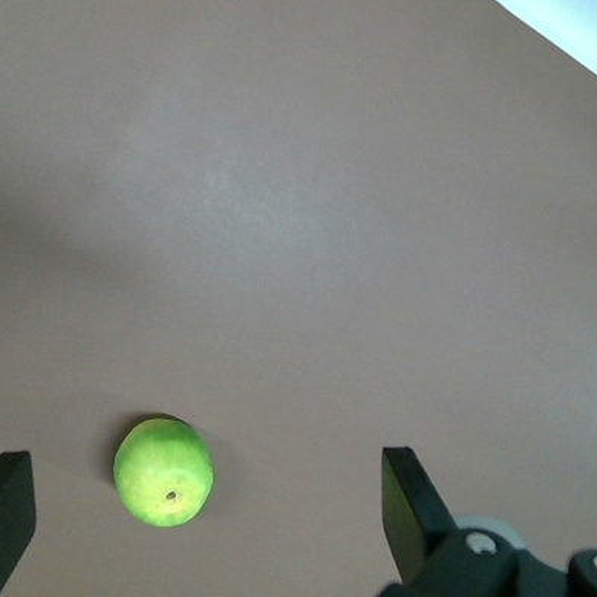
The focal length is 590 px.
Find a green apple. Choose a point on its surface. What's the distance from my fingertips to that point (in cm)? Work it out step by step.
Where the fingertips would meet: pixel (208, 460), depth ≈ 16.4 cm
Green apple: pixel (163, 467), depth ≈ 44.4 cm
Ahead = object depth - fingertip depth = 44.4 - 16.4 = 28.0 cm
Right of the fingertips ≈ -5.2 cm
Down from the fingertips ≈ 10.8 cm
Total distance = sqrt(ahead^2 + right^2 + down^2) = sqrt(28.0^2 + (-5.2)^2 + 10.8^2) = 30.5 cm
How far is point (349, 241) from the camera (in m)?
0.52
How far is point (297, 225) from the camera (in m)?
0.51
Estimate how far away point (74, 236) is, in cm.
47.3
